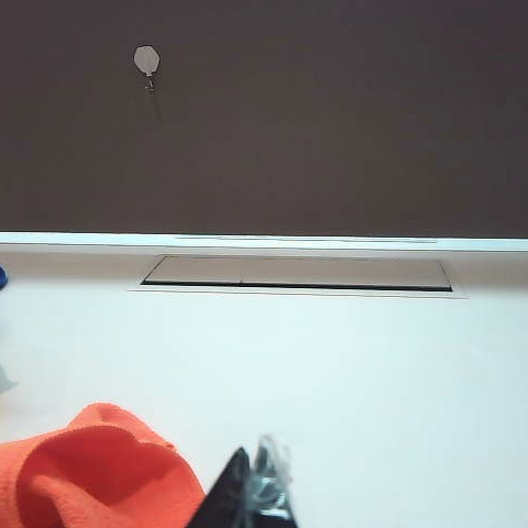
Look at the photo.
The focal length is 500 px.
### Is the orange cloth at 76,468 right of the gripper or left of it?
Confirmed: left.

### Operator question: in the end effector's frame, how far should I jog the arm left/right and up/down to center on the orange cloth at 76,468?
Go 11.2 cm left and 15.1 cm down.

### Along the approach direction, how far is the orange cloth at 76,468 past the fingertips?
10.6 cm from the fingertips.

